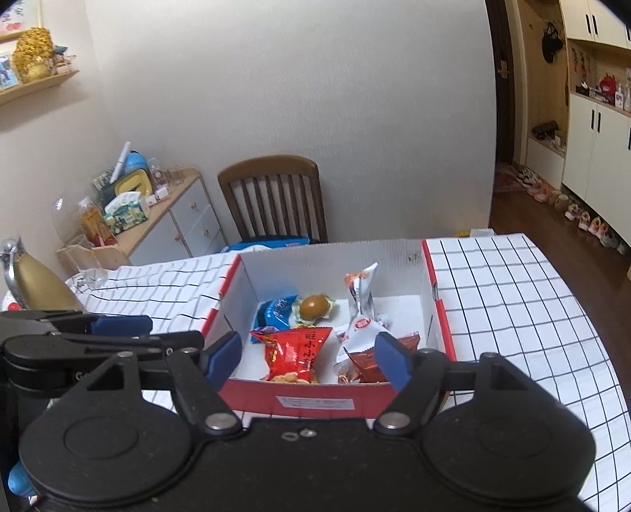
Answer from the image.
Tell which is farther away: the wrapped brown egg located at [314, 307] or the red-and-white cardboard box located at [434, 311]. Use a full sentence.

Checking the wrapped brown egg located at [314, 307] against the red-and-white cardboard box located at [434, 311], the farther from the camera turns out to be the wrapped brown egg.

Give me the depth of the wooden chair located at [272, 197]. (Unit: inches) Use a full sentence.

The z-distance from the camera to the wooden chair located at [272, 197] is 47.3 inches.

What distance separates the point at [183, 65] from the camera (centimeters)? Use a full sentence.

Measured from the camera, the point at [183, 65] is 86.5 centimeters away.

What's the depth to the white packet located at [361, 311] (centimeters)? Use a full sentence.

The estimated depth of the white packet located at [361, 311] from the camera is 34.0 centimeters.

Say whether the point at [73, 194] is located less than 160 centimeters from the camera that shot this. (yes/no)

yes

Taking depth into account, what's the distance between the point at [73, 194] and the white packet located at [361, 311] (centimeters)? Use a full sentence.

The distance of the point at [73, 194] from the white packet located at [361, 311] is about 95.5 centimeters.

